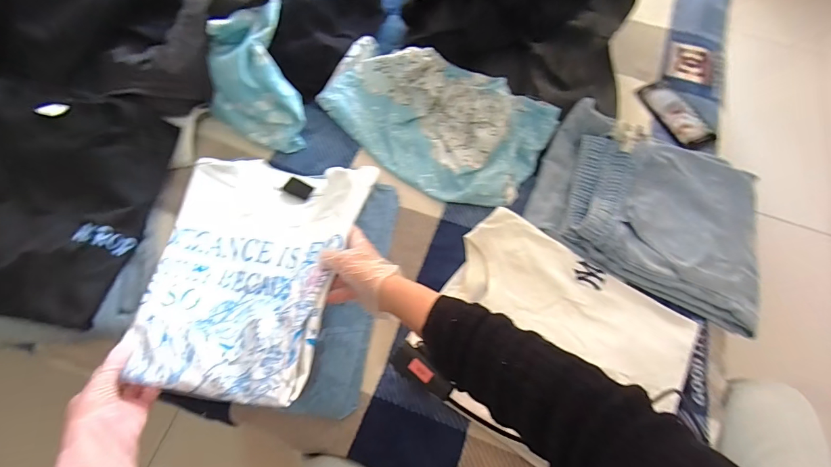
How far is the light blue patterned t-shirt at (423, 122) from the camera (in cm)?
65.7
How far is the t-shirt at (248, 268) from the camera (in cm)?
54.0
